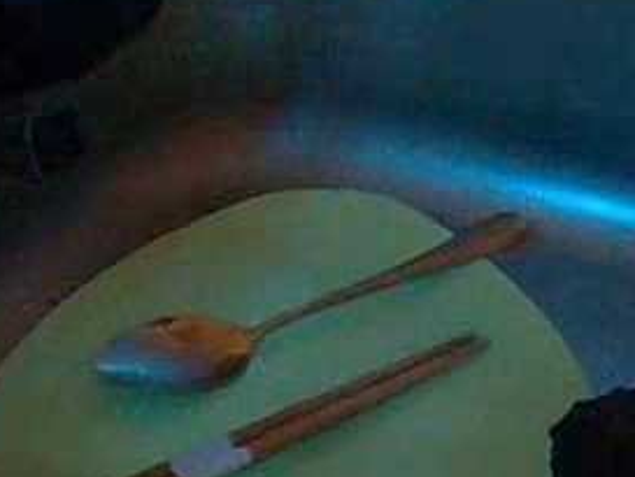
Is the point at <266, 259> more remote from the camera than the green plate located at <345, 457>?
yes
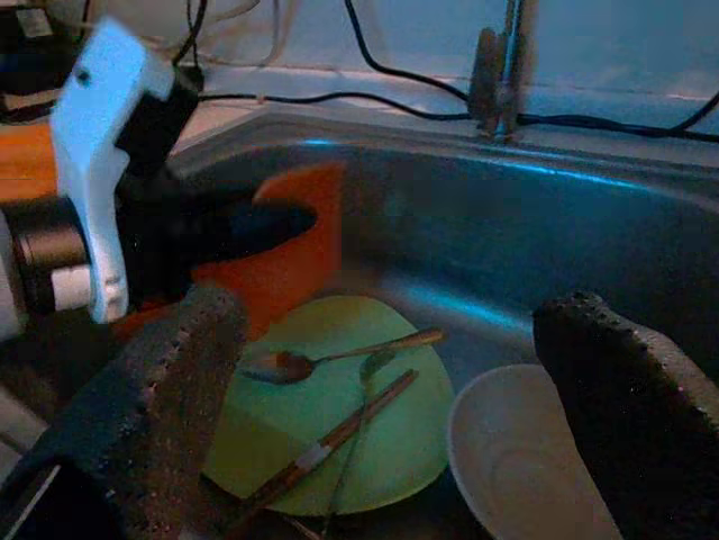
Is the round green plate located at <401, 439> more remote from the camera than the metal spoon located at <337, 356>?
no
